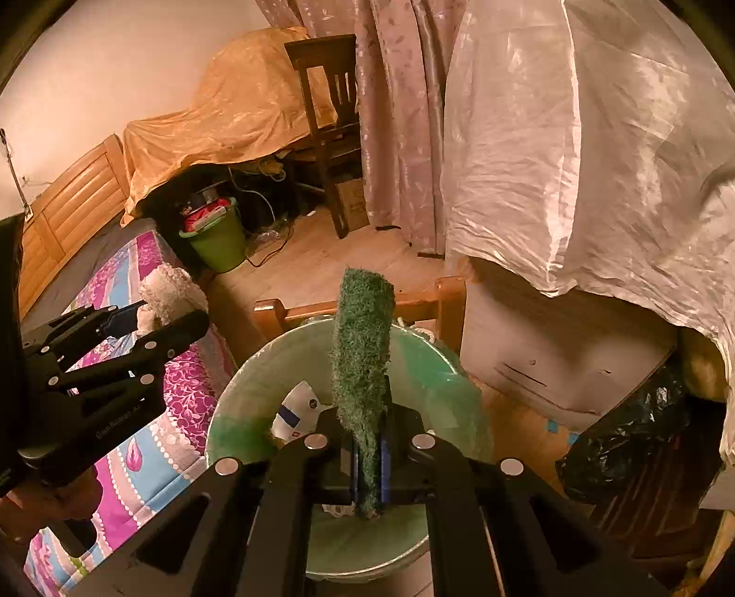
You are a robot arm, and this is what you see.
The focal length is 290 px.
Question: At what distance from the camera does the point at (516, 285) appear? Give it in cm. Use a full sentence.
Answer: The camera sees the point at (516, 285) at a depth of 48.3 centimetres.

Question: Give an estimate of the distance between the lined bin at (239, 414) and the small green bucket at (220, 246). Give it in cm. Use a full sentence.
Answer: Between the lined bin at (239, 414) and the small green bucket at (220, 246), the distance is 124.3 centimetres.

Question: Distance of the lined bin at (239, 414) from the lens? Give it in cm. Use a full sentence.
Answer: As far as I can tell, the lined bin at (239, 414) is 26.3 centimetres from the camera.

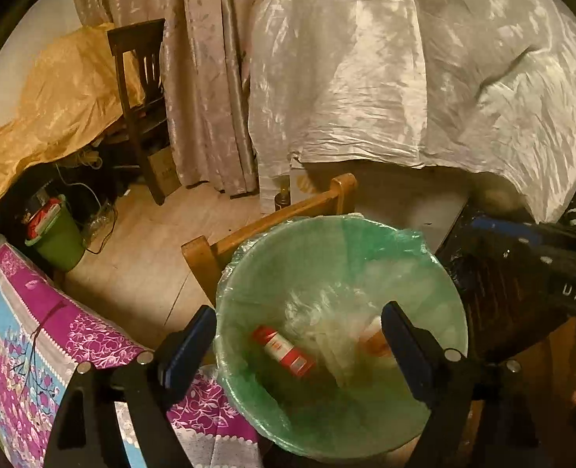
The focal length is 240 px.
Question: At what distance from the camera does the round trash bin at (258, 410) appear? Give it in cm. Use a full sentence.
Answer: The camera sees the round trash bin at (258, 410) at a depth of 14.3 centimetres.

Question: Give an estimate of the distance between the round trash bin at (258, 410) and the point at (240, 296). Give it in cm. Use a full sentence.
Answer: Between the round trash bin at (258, 410) and the point at (240, 296), the distance is 11.1 centimetres.

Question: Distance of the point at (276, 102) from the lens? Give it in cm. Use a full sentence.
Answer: As far as I can tell, the point at (276, 102) is 64.6 centimetres from the camera.

